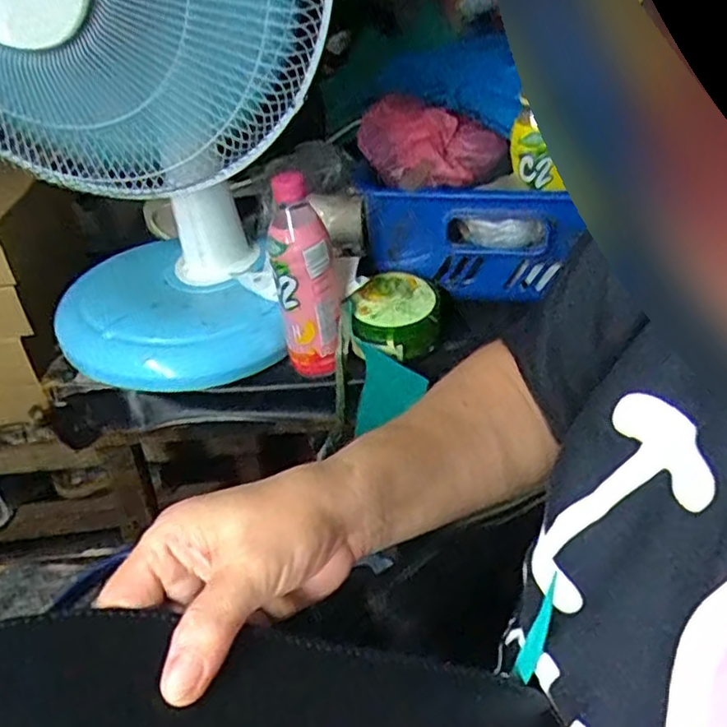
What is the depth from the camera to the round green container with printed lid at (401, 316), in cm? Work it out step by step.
Edges: (399, 271), (399, 361)
Actual size parallel to the image plane ~ 9.7 cm
Size in pixels = 361 - 271 = 90 px
Focal length ~ 650 px
Depth = focal length * actual size / size in pixels = 650 * 9.7 / 90 = 70.1 cm
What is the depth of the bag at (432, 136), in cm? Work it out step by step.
Edges: (360, 120), (504, 172)
Actual size parallel to the image plane ~ 16.8 cm
Size in pixels = sqrt((504 - 360)**2 + (172 - 120)**2) = 153 px
Depth = focal length * actual size / size in pixels = 650 * 16.8 / 153 = 71.4 cm
